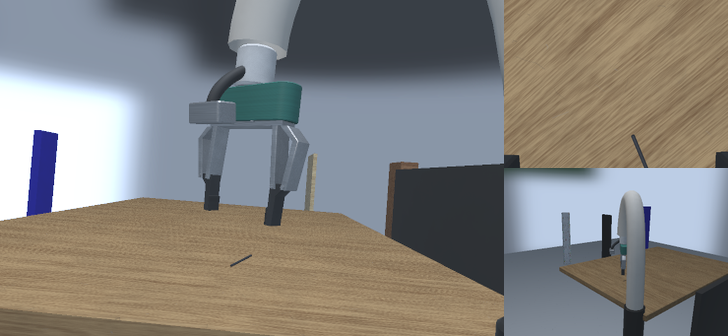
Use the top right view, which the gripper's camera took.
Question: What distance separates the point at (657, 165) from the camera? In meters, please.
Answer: 0.181

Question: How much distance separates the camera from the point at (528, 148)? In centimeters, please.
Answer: 17.5

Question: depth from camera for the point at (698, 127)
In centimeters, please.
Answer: 17.8

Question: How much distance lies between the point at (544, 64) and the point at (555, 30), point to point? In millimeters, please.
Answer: 27

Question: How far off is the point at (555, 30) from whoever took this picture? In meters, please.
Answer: 0.163

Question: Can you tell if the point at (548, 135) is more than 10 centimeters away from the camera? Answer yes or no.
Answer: Yes.

